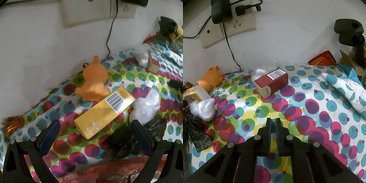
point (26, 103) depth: 16 cm.
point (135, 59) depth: 22 cm.
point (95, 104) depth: 16 cm.
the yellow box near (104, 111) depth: 11 cm.
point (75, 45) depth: 14 cm.
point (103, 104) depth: 11 cm.
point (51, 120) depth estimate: 15 cm.
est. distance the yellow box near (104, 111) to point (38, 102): 15 cm.
